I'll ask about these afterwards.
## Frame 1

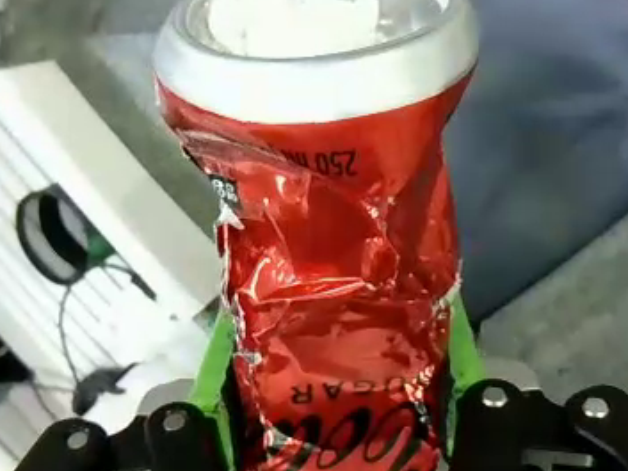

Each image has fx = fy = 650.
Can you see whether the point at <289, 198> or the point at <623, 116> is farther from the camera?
The point at <623, 116>.

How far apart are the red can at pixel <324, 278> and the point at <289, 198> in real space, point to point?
0.6 inches.

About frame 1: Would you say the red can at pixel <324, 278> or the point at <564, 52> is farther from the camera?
The point at <564, 52>.

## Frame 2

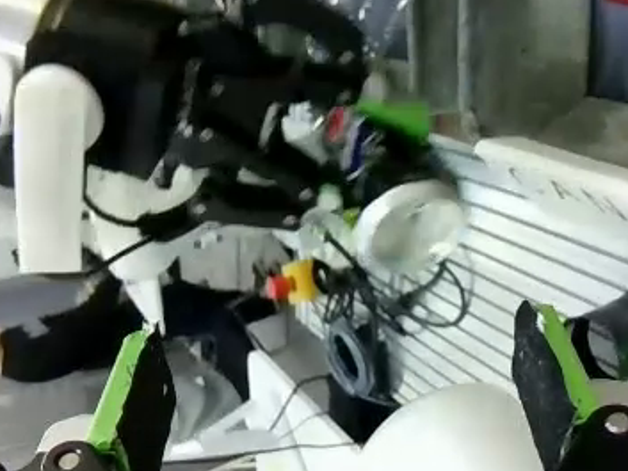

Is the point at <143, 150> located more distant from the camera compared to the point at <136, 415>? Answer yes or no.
Yes.

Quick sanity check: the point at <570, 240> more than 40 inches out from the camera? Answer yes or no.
No.

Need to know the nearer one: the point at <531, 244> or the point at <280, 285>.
The point at <531, 244>.

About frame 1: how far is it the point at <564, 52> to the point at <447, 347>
7.0 inches.

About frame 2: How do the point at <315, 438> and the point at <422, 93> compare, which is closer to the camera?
The point at <422, 93>.

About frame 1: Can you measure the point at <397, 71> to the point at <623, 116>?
7.7 inches.

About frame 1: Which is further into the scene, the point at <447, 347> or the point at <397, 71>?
The point at <447, 347>.

